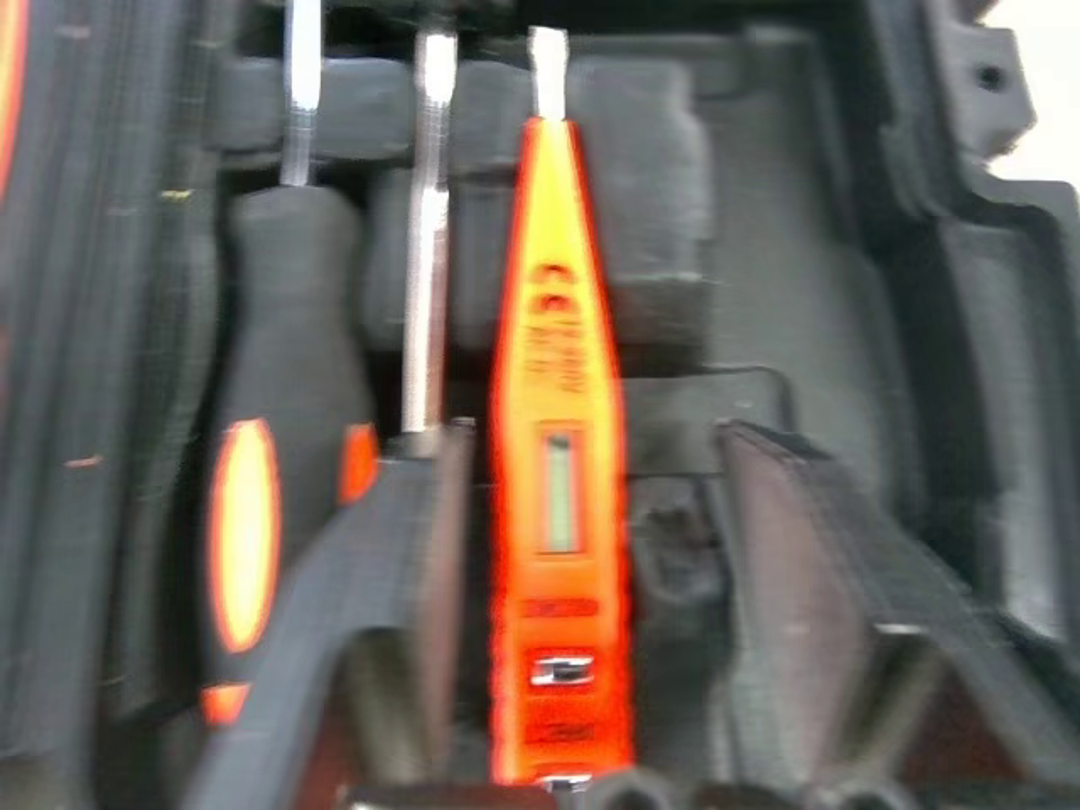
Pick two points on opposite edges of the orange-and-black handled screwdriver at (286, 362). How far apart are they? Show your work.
Real span ≈ 2.1 cm
Opposite edges: (227, 359), (362, 368)
Span in the image = √((362 − 227)² + (368 − 359)²) = 135 px
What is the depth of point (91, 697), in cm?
8.4
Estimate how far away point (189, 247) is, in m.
0.104
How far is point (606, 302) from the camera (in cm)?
10.5
